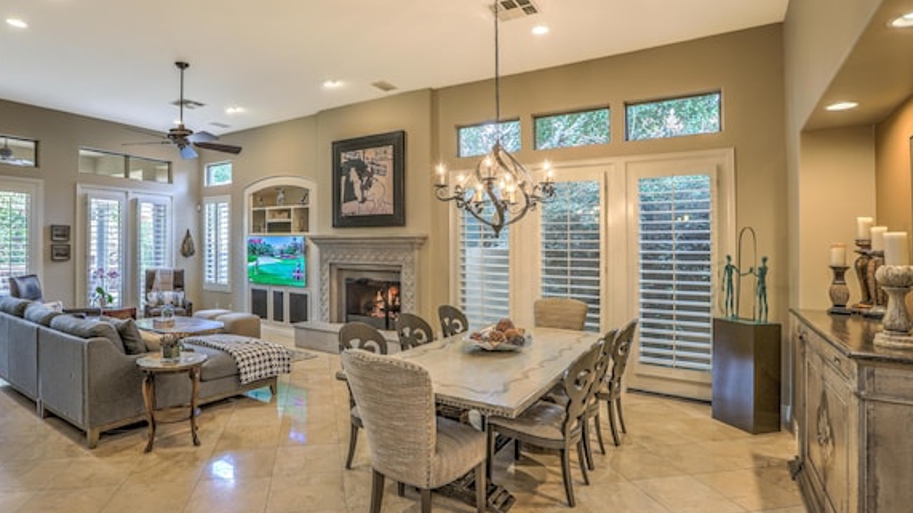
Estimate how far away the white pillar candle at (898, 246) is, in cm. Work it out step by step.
Endpoints: (896, 231), (896, 265)
Actual size ≈ 15.9 cm
Size in the image = 265 - 231 = 34 px
Focal length ≈ 490 px
Depth = focal length * actual size / size in the image = 490 * 15.9 / 34 = 229.1 cm
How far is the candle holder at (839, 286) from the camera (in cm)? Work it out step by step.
Endpoints: (839, 265), (839, 314)
Actual size ≈ 30.8 cm
Size in the image = 314 - 265 = 49 px
Depth = focal length * actual size / size in the image = 490 * 30.8 / 49 = 308.0 cm
